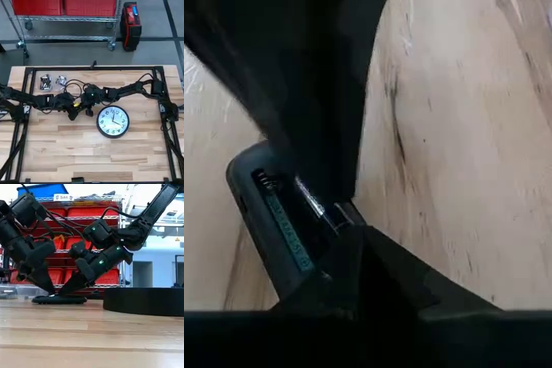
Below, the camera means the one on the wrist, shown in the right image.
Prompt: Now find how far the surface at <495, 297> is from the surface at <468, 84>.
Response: Looks like 0.111 meters.

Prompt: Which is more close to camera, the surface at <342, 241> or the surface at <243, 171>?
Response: Looks like the surface at <342, 241>.

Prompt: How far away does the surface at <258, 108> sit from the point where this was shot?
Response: Around 0.083 meters.

